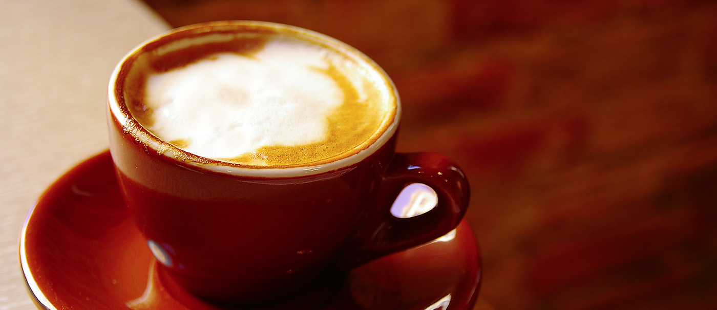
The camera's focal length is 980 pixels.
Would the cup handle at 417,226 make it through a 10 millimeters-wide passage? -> no
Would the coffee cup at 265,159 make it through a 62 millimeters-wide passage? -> no
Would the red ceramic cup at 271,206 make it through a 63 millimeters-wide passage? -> no
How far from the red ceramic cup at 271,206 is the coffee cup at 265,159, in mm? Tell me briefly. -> Approximately 17 millimeters.
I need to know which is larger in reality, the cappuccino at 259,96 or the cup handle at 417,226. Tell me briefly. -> The cappuccino is physically larger.
